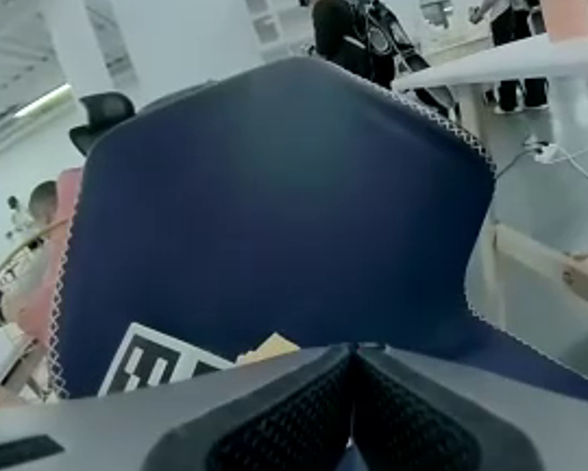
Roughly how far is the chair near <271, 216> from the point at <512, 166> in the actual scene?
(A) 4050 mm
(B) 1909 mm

(B)

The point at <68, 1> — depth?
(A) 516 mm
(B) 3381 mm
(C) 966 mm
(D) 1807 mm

(D)

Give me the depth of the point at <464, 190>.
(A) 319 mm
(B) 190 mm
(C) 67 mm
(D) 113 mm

(A)

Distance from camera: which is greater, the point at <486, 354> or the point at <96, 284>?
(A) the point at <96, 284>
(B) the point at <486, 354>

(B)

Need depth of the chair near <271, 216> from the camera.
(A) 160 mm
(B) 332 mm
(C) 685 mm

(B)

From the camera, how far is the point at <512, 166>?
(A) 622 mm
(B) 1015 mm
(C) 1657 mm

(C)

